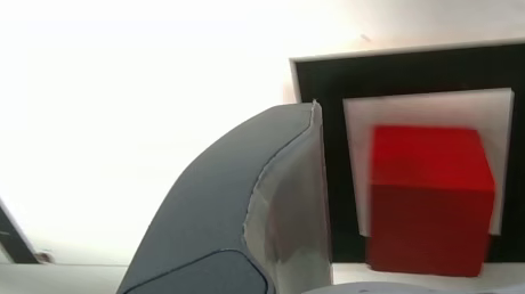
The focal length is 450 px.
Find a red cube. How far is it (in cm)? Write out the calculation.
Location: (431, 182)
Endpoints: (370, 197), (492, 204)
Apparent span = √((492 − 370)² + (204 − 197)²) = 122 px
Actual span ≈ 3.8 cm
Depth = focal length × actual span ÷ apparent span = 450 × 3.8 ÷ 122 = 14.0 cm
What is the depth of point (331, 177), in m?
0.19
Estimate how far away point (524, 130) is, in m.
0.17
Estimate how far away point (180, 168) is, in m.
0.20
